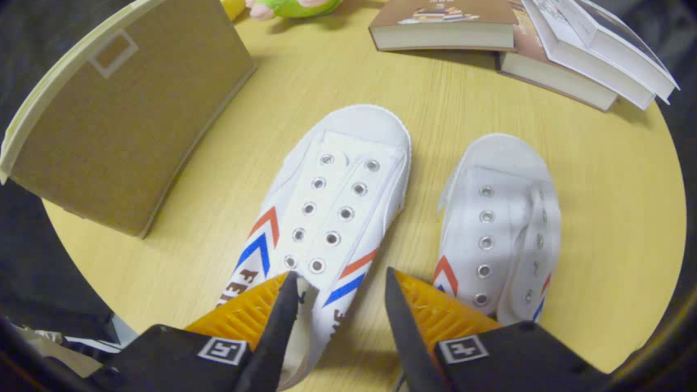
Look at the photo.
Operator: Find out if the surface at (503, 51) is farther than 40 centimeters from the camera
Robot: nope
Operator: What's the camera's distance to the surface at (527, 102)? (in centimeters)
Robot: 22.4 centimeters
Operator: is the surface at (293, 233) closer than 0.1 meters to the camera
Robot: nope
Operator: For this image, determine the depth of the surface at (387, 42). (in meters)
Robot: 0.264 meters
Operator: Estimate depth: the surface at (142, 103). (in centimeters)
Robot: 17.3 centimeters
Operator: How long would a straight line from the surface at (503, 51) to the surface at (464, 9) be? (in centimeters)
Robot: 7.5 centimeters
